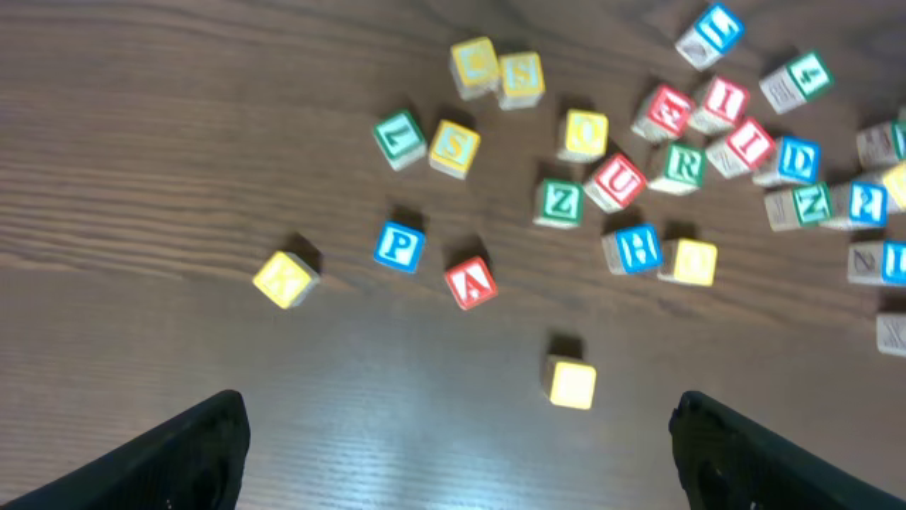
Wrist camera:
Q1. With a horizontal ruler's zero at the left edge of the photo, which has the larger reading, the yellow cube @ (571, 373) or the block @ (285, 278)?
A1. The yellow cube

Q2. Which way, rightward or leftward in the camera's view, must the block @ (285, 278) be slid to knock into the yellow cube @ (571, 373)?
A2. Rightward

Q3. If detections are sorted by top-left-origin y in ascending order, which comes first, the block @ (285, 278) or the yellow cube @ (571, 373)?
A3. The block

